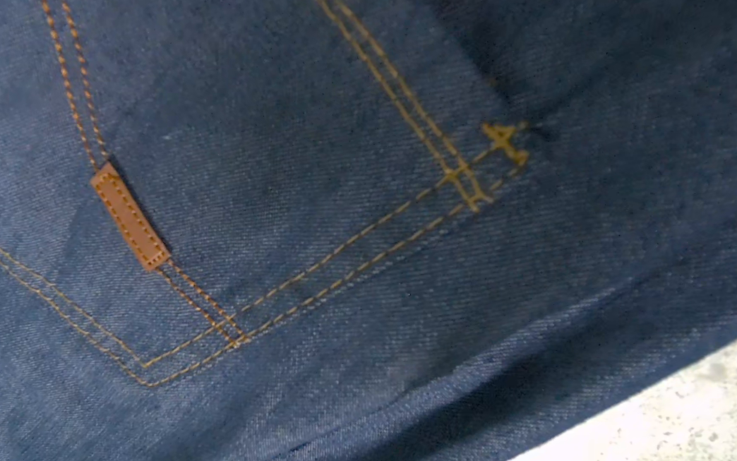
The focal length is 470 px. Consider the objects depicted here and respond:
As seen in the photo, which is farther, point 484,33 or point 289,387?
point 289,387

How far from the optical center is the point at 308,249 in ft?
0.425

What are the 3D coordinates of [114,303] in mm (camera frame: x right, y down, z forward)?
(-83, 22, 141)

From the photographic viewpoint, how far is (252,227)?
128 millimetres

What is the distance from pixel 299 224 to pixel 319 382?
0.045 m

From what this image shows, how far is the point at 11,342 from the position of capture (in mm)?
153

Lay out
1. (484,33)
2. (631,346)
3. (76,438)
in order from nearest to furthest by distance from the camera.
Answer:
1. (484,33)
2. (631,346)
3. (76,438)

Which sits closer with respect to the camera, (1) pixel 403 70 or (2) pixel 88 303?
(1) pixel 403 70

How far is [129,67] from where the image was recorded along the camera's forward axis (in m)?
0.119

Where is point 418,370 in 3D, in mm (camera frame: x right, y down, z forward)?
(12, 35, 132)

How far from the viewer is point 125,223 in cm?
13.1

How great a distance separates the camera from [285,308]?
0.135 meters

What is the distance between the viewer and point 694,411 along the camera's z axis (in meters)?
0.137

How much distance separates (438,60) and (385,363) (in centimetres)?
7.3

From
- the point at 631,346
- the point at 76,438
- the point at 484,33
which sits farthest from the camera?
the point at 76,438

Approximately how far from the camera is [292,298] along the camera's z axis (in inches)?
5.29

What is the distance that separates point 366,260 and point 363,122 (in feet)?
0.111

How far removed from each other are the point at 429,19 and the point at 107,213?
0.327 ft

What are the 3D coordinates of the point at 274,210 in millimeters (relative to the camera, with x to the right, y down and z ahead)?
(-26, -5, 126)

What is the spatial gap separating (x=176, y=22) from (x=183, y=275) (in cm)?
6.5

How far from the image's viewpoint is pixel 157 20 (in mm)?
115

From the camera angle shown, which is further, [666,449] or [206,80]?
[666,449]

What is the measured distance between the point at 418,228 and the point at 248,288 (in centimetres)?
5.0
